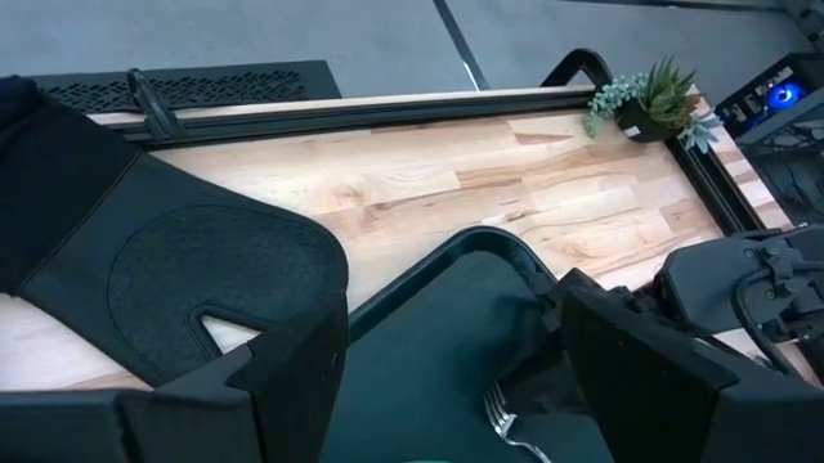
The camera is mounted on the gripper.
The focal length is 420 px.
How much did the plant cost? Can't tell from the photo.
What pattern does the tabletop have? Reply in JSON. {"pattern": "wood grain in joined strips"}
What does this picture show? A gripper's view of a wooden tabletop with a dark tray, a fork, a black oven mitt and a small potted succulent, with another robot arm at the right.
The black rail at pixel [323, 113], relative to the gripper: left side or right side? left
To have my jaws aim straight at the black rail at pixel [323, 113], which way in my camera view: up or down? up
Would a 7 in advance of the TCP along its approach vector fall short of the black rail at pixel [323, 113]? Answer yes or no. yes
